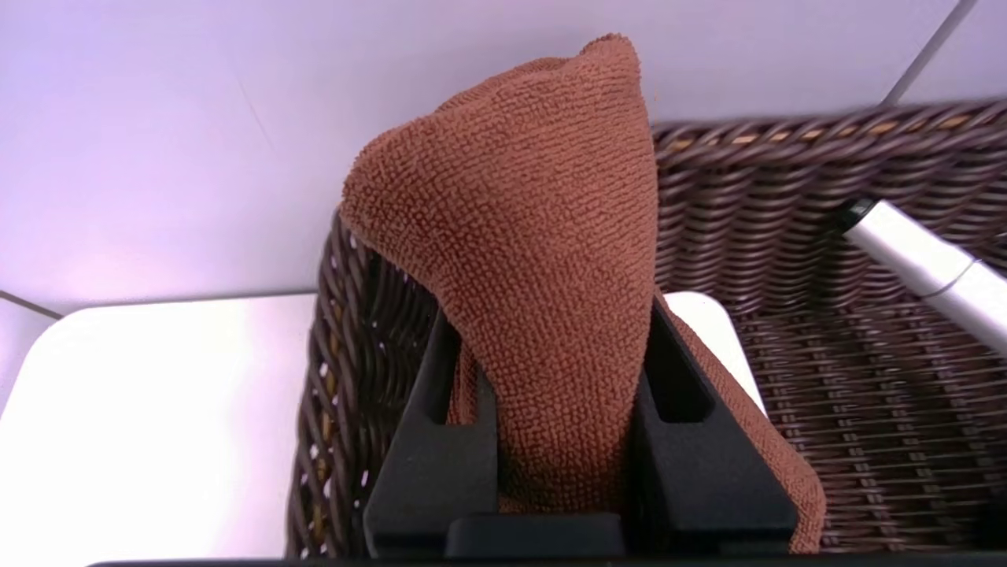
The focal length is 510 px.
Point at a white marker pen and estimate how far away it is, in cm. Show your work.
Pixel: (927, 272)
Edges: (923, 298), (959, 247)
Apparent span = sqrt((959 - 923)**2 + (298 - 247)**2) = 62 px
Physical span ~ 1.8 cm
Distance = focal length * physical span / apparent span = 510 * 1.8 / 62 = 14.8 cm
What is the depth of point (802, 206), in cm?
17.7
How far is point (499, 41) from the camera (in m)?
0.14
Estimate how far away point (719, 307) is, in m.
0.21
